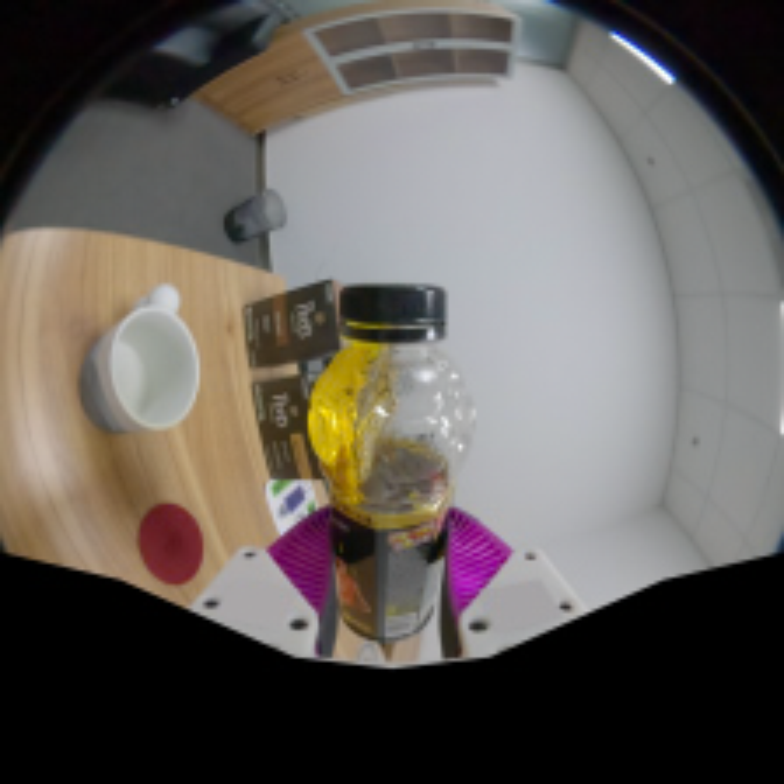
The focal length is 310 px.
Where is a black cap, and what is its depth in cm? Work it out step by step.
Position in the image: (390, 313)
Endpoints: (393, 285), (393, 341)
Size in the image = 341 − 285 = 56 px
True size ≈ 1.7 cm
Depth = focal length × true size ÷ size in the image = 310 × 1.7 ÷ 56 = 9.4 cm
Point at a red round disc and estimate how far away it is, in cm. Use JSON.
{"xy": [173, 537], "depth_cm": 21.7}
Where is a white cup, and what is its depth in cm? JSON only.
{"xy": [145, 362], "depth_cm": 20.1}
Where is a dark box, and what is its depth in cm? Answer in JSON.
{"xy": [295, 334], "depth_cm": 39.2}
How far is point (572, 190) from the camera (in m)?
1.27
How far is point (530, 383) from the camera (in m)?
1.53
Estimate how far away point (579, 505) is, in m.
1.60
